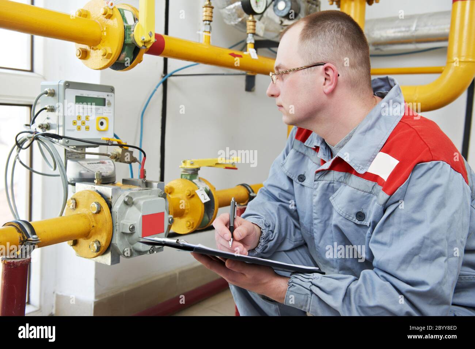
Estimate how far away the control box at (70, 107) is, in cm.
115.3
